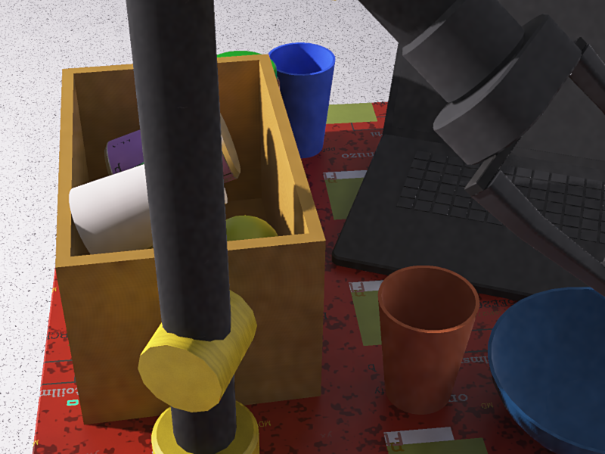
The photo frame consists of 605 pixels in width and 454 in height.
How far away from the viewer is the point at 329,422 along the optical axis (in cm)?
83.6

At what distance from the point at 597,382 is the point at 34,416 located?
1127mm

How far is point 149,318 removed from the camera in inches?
30.44

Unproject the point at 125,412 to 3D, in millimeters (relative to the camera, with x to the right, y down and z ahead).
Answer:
(-147, 153, 831)

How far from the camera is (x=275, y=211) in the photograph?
3.167 feet

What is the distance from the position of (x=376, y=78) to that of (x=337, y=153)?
1.544 meters

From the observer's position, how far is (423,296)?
84.6 centimetres

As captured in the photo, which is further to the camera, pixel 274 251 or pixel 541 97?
pixel 274 251

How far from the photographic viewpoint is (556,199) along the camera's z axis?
1.068 m

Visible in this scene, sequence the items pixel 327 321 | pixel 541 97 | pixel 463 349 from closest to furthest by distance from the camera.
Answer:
pixel 541 97 < pixel 463 349 < pixel 327 321

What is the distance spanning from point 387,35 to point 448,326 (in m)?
2.107

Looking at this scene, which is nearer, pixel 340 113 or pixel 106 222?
pixel 106 222

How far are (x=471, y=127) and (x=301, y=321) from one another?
333 mm

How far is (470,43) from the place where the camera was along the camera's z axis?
50.3 cm

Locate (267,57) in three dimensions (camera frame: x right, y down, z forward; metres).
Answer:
(-0.034, -0.166, 0.983)

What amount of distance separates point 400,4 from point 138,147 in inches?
17.99

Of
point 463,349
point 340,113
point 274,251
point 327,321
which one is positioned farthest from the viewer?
point 340,113

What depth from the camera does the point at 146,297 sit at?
0.760 metres

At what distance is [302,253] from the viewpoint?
760 mm

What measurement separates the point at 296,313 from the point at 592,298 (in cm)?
27.4

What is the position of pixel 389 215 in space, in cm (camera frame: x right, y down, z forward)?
(9.1, -1.2, 104.5)

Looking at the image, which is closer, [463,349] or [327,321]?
[463,349]

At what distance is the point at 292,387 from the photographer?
0.847 meters
